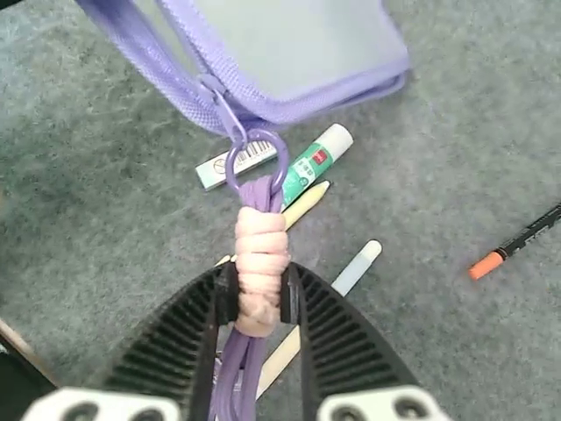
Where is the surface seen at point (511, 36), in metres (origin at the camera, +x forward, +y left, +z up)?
(0.332, -0.186, 0.146)

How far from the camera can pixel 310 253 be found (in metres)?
0.280

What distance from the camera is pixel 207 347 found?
97 mm

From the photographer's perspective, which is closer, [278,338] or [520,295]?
[278,338]

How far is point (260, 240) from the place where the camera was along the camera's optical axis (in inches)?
5.14

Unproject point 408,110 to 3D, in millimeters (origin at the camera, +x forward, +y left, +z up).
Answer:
(306, -92, 77)

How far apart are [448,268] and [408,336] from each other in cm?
5.9

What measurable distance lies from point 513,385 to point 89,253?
0.316 m

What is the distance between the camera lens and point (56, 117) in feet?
0.847

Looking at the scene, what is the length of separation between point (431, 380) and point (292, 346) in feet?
0.349

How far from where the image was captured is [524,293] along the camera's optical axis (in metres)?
0.307

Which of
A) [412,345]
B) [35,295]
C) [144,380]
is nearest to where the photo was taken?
[144,380]

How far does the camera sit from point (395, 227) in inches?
11.54

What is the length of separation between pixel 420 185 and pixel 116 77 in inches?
9.05

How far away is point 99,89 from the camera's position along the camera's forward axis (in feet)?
0.869

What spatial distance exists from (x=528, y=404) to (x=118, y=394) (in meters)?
0.326

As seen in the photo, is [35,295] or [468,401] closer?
[35,295]

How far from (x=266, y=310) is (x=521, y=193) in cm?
27.4

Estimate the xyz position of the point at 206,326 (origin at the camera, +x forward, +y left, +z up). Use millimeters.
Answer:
(101, 21, -29)

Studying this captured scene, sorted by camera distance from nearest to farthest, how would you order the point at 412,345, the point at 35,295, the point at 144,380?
the point at 144,380
the point at 35,295
the point at 412,345

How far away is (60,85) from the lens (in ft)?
0.854

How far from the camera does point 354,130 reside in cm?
29.6
